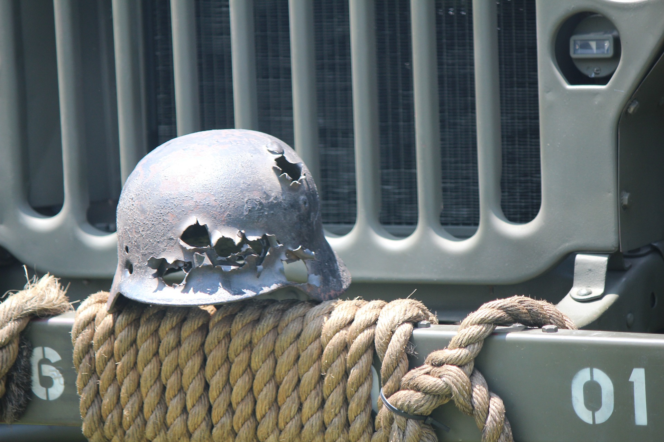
[request] What would the white stenciled number 01 @ <607, 395> measure tip to tip?
[reply] 0.3 ft
[request] Set the gripper width for the damaged military helmet @ <222, 222>: how wide is it?
[reply] 0.8 ft
[request] How far into the scene is the black zip tie, counting from the camera?
[reply] 4.3 ft
